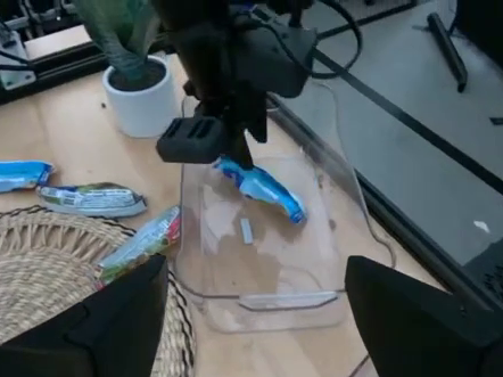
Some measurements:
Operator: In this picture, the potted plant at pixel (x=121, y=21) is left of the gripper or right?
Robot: left
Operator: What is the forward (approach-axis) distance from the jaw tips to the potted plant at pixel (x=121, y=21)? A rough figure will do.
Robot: roughly 34 cm
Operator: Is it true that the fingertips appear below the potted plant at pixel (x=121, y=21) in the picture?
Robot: yes
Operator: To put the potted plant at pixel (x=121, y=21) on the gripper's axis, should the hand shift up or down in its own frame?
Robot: up
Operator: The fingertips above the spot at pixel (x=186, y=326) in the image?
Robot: yes
